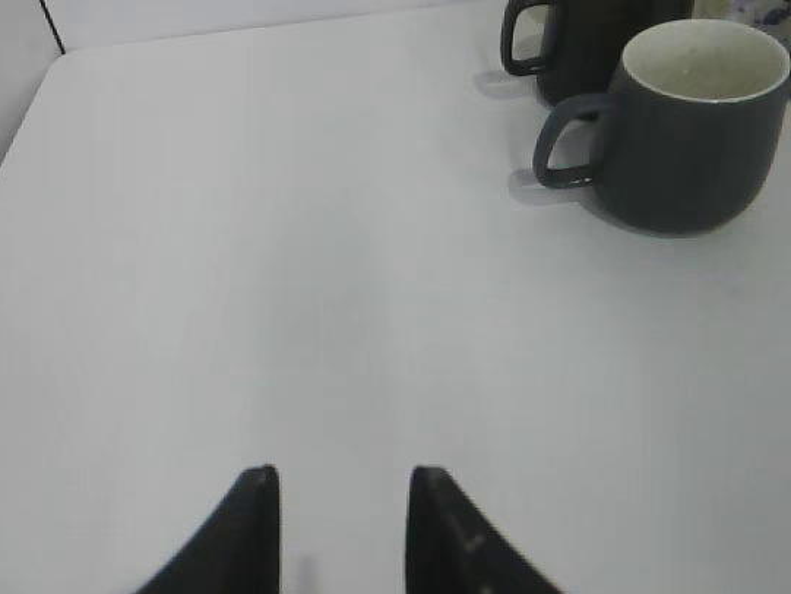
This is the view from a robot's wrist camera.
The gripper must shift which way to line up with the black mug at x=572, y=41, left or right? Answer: right
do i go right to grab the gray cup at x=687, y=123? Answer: yep
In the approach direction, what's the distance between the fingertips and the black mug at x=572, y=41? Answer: around 38.0 centimeters
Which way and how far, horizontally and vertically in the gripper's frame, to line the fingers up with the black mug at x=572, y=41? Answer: 14.8 centimeters right, 7.9 centimeters up
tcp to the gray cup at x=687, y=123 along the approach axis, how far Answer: around 25.2 centimeters
